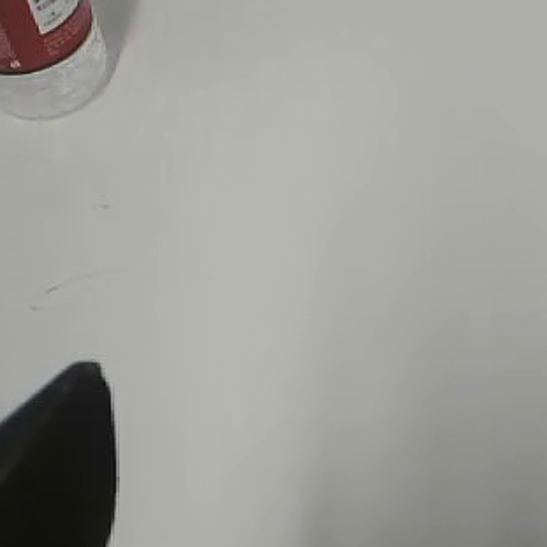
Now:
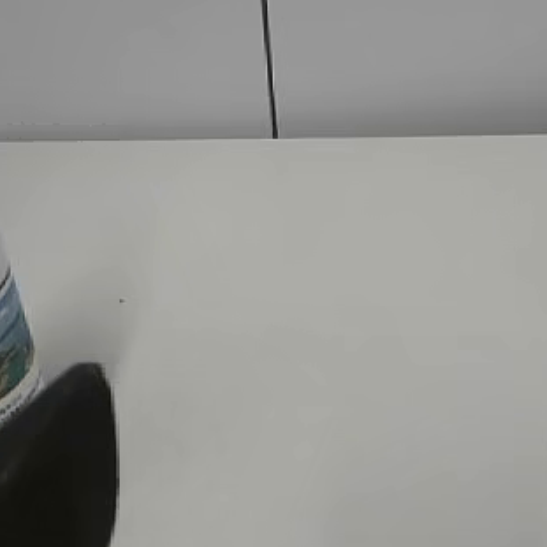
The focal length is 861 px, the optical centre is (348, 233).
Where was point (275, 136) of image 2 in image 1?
out of view
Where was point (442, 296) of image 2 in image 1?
out of view
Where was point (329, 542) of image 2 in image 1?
[355, 142]
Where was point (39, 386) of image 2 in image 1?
out of view
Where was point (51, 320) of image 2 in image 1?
out of view
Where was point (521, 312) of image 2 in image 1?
out of view
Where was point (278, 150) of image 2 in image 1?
out of view
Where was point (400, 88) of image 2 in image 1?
out of view
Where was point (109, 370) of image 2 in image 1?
out of view
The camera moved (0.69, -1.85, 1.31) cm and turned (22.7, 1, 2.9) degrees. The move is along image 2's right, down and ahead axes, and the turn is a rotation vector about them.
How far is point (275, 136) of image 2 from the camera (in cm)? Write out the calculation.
In image 1: out of view, so can't triangulate
Estimated depth ~ 75.7 cm
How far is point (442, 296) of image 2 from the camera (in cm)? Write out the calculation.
In image 1: out of view, so can't triangulate
Estimated depth ~ 53.8 cm
